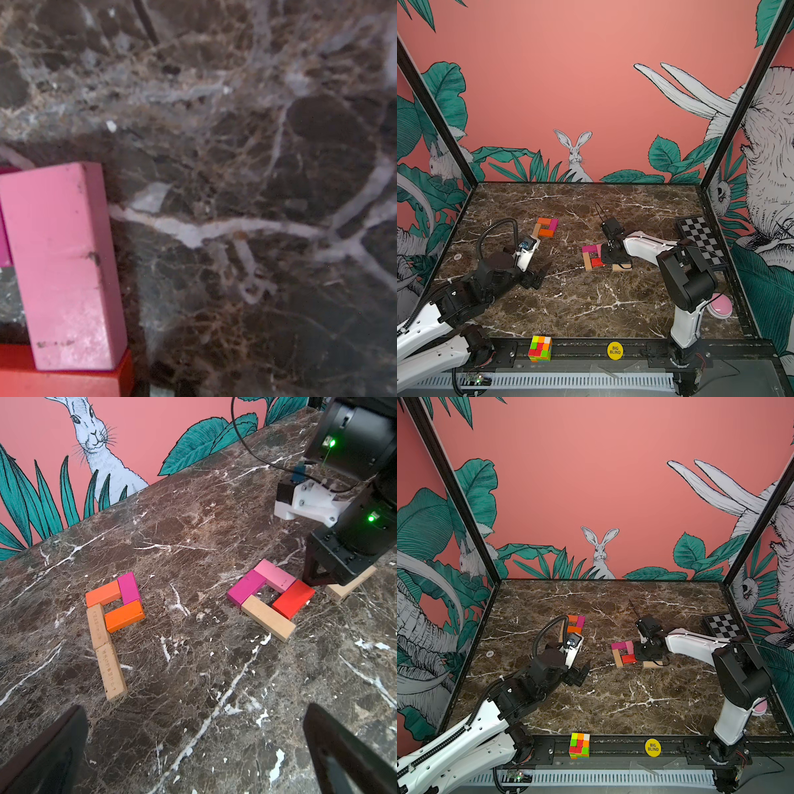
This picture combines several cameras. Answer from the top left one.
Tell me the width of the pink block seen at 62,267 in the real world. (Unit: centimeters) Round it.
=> 3 cm
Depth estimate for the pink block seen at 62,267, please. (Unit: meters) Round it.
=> 0.08 m
